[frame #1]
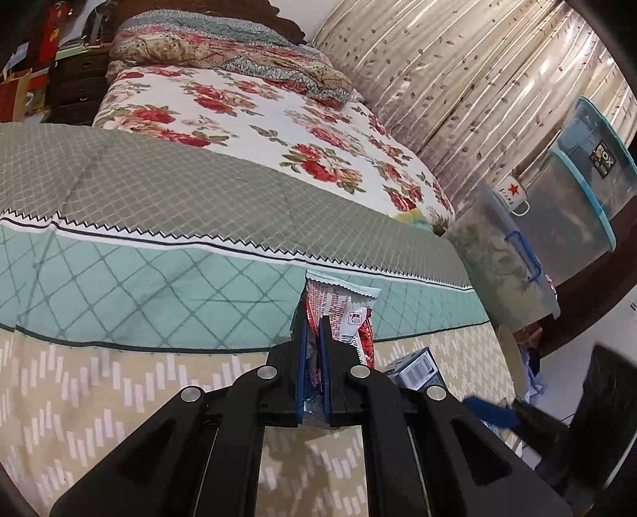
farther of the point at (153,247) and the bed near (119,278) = The point at (153,247).
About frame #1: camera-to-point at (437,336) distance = 292 millimetres.
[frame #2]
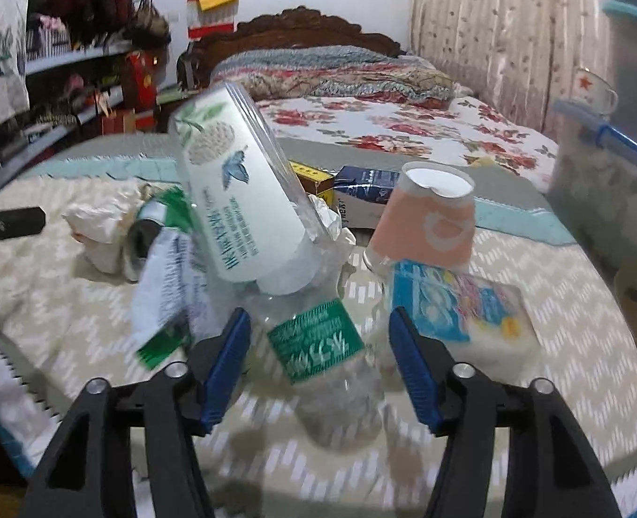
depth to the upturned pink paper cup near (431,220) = 177 millimetres.
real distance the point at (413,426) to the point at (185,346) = 122 millimetres.
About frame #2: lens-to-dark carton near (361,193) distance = 227 millimetres.
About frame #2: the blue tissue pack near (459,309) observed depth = 147 millimetres.
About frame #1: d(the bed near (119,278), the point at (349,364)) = 154 millimetres.
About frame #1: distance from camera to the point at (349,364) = 88 millimetres.
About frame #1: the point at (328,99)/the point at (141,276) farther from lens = The point at (328,99).
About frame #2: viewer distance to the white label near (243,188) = 125 millimetres.
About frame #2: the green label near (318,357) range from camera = 116 millimetres.
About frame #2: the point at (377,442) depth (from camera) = 124 millimetres.
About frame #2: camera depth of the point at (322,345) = 118 millimetres.
